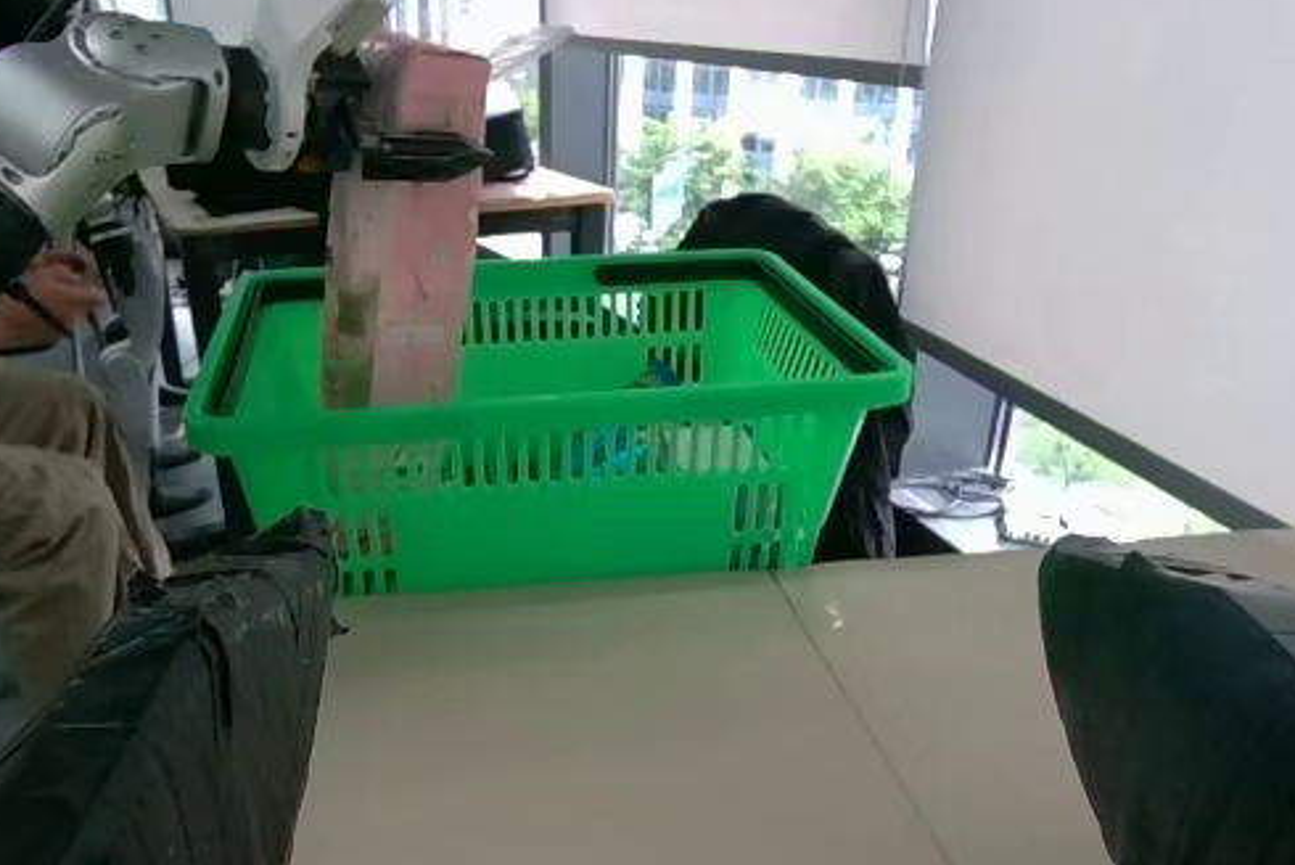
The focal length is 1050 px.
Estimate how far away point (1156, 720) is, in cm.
8.0
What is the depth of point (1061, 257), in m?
1.005
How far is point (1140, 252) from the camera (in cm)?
91.5
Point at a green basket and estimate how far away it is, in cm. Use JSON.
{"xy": [558, 472], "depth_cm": 59.5}
